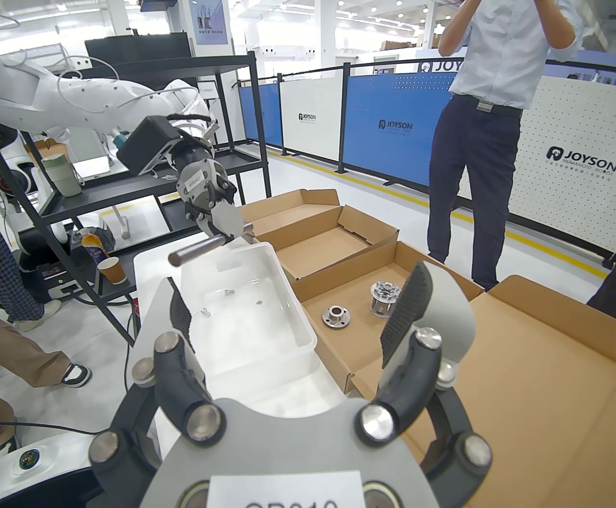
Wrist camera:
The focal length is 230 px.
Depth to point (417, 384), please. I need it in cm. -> About 6.4 centimeters.
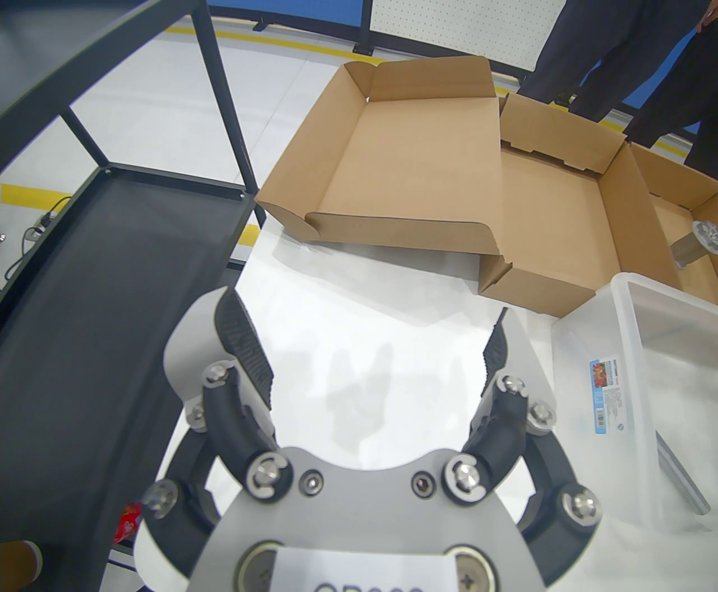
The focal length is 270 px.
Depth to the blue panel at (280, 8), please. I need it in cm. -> About 144.8 centimeters.
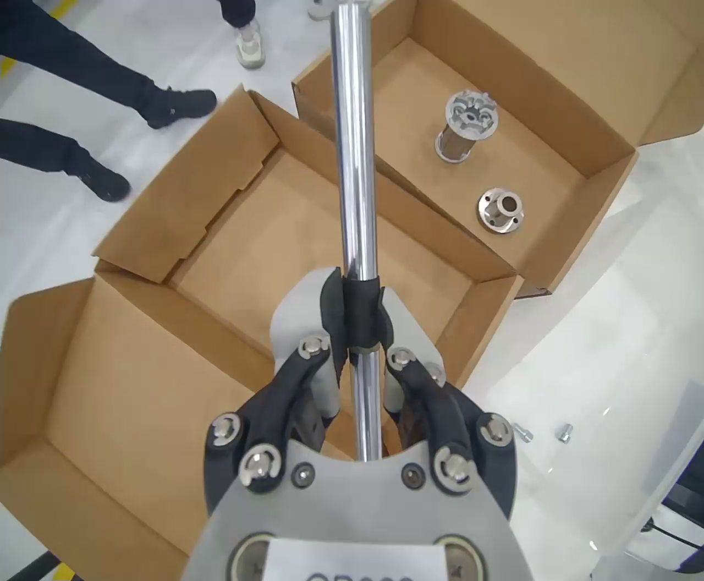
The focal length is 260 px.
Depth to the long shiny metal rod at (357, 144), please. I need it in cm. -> About 10.8 centimeters.
